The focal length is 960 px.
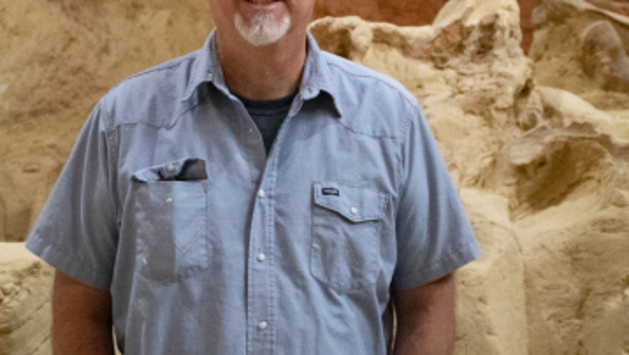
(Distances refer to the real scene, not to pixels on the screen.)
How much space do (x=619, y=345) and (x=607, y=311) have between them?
0.11 meters

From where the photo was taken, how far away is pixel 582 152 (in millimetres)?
3212

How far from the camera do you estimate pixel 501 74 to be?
3.73 m

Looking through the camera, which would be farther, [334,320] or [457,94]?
[457,94]

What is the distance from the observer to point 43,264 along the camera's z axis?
2.59 metres

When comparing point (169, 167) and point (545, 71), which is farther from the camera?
point (545, 71)

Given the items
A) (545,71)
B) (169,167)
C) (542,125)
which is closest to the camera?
(169,167)

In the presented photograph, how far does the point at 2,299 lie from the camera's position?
246cm

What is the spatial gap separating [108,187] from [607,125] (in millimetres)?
2343

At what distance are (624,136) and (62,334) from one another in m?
2.57

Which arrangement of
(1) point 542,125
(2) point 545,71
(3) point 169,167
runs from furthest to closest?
(2) point 545,71
(1) point 542,125
(3) point 169,167

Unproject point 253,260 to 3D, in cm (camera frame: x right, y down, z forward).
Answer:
(-11, 15, 174)

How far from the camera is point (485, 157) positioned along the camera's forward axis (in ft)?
11.3

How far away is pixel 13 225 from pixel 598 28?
4838 mm

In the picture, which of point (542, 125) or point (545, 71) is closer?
point (542, 125)

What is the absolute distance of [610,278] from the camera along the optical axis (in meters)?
2.91

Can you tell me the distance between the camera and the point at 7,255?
104 inches

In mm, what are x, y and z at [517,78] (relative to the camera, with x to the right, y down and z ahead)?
(773, -384, 3736)

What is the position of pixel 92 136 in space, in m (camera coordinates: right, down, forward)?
(-0.43, -0.08, 1.84)

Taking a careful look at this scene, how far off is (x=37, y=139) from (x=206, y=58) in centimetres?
681

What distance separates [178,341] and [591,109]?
255cm

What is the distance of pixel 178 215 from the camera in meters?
1.74

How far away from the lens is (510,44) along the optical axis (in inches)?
153
